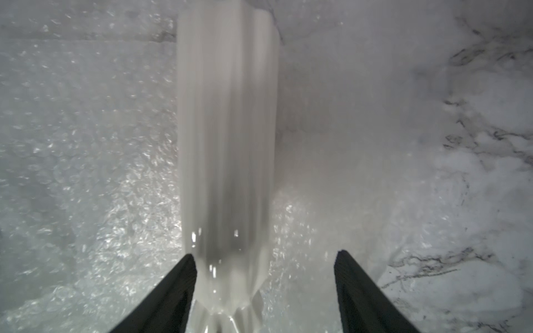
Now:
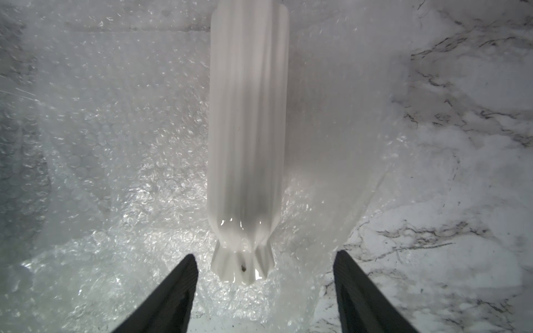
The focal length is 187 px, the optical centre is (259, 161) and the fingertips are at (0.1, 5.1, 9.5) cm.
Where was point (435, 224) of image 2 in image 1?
[440, 251]
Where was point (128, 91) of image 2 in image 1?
[89, 116]
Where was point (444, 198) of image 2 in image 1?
[451, 225]
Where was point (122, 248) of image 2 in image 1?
[95, 301]
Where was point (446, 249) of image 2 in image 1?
[450, 275]
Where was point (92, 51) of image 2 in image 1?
[35, 65]
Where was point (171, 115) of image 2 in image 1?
[146, 146]
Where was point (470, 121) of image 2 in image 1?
[482, 143]
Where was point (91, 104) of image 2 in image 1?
[40, 132]
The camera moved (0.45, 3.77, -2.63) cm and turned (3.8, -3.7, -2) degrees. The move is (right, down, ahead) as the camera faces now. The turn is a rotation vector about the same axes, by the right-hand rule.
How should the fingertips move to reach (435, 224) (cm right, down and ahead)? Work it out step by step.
Match in image 1: (440, 251)
Lens distortion: small
With the camera's turn undone = (440, 251) rotated by (-3.8, 3.7, 2) degrees = (469, 281)
Shift in y = 281 - 224 = 57 px
Pixels from centre = 281 - 161 = 120 px
Depth = (focal length * move down - pixels from centre * move ahead) / shift = (187 * 3.77 - 120 * (-2.63)) / 57 = (704.99 - (-315.6)) / 57 = 1020.59 / 57 = 17.9 cm
Right of the camera ≈ 16.9 cm
Down from the camera ≈ 5.7 cm
From the fingertips = (right, down, depth) - fingertips = (16.9, 5.7, 17.9) - (0.1, 5.1, 9.5) = (16.8, 0.6, 8.4) cm
Would closing now pinch that exact spot? no
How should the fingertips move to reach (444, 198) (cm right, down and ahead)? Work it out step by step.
Match in image 1: (451, 225)
Lens distortion: small
With the camera's turn undone = (451, 225) rotated by (-3.8, 3.7, 2) degrees = (481, 252)
Shift in y = 252 - 198 = 54 px
Pixels from centre = 252 - 161 = 91 px
Depth = (focal length * move down - pixels from centre * move ahead) / shift = (187 * 3.77 - 91 * (-2.63)) / 54 = (704.99 - (-239.33)) / 54 = 944.32 / 54 = 17.5 cm
Right of the camera ≈ 17.4 cm
Down from the camera ≈ 3.2 cm
From the fingertips = (right, down, depth) - fingertips = (17.4, 3.2, 17.5) - (0.1, 5.1, 9.5) = (17.3, -1.9, 8.0) cm
Would closing now pinch that exact spot? no
